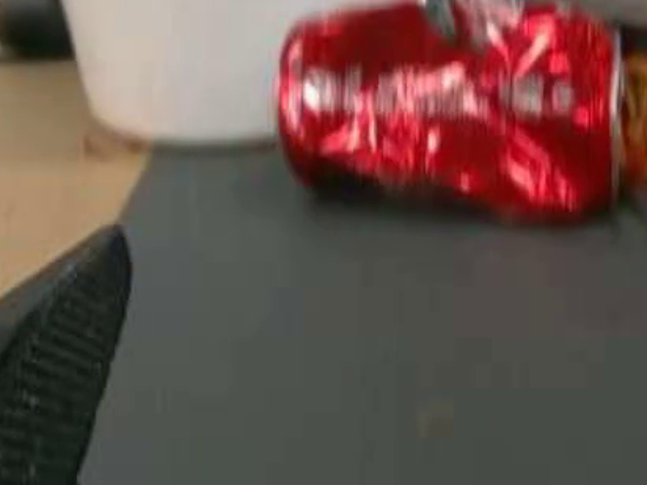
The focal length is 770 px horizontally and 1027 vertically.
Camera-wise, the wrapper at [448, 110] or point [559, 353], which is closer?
Point [559, 353].
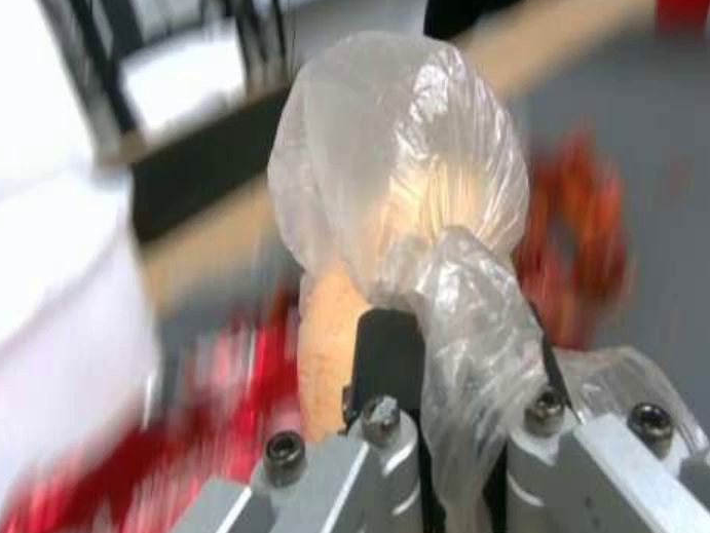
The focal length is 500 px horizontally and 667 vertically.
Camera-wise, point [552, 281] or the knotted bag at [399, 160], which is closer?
The knotted bag at [399, 160].
